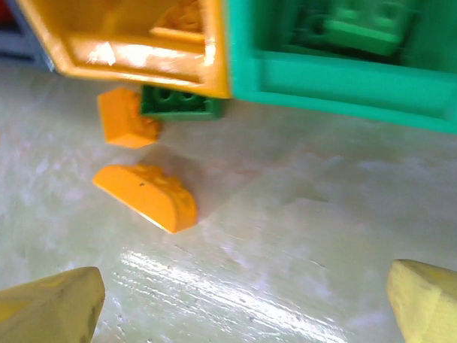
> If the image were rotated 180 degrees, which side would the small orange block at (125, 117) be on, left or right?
right
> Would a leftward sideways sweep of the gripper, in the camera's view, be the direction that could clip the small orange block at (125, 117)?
yes
